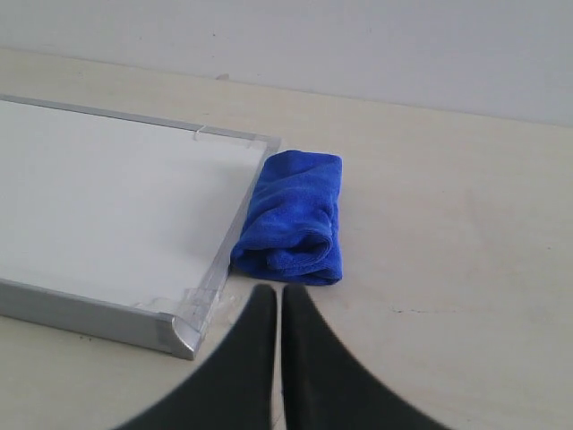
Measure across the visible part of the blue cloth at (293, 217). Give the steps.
True span ~ 8.1 cm
Endpoints: (246, 217), (337, 217)
Span in pixels = 337 - 246 = 91 px
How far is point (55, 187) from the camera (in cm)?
43.2
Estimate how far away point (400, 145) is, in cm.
54.7
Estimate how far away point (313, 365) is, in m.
0.078
